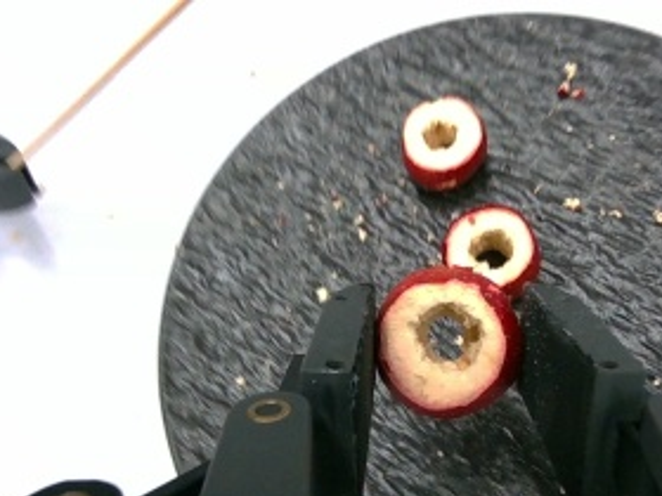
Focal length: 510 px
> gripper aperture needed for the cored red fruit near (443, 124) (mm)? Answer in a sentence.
To fit around the cored red fruit near (443, 124), the fingers should spread 27 millimetres.
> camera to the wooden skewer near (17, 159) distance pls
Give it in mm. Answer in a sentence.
From the look of it, the wooden skewer near (17, 159) is 173 millimetres from the camera.
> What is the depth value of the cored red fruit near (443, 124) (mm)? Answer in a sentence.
From the look of it, the cored red fruit near (443, 124) is 170 millimetres from the camera.
